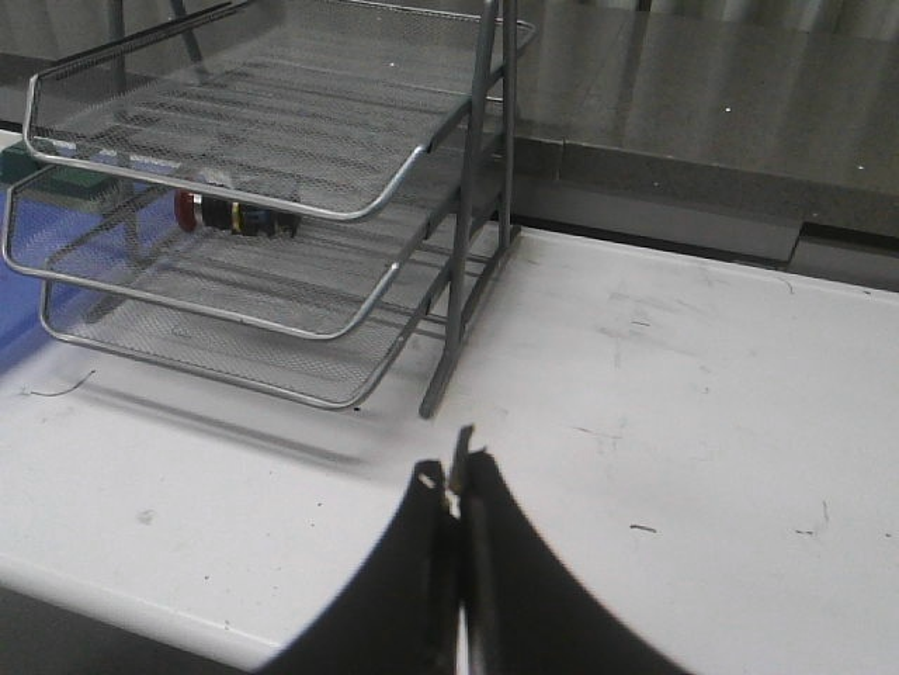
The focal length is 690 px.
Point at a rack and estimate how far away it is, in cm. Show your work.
Pixel: (335, 113)
Edges: (44, 170), (509, 212)
Size in pixels = sqrt((509 - 44)^2 + (212 - 170)^2) = 467 px
True size: about 35.5 cm
Depth = focal length * true size / size in pixels = 690 * 35.5 / 467 = 52.5 cm
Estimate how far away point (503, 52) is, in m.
0.492
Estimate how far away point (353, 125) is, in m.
0.478
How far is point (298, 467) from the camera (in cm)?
43.4
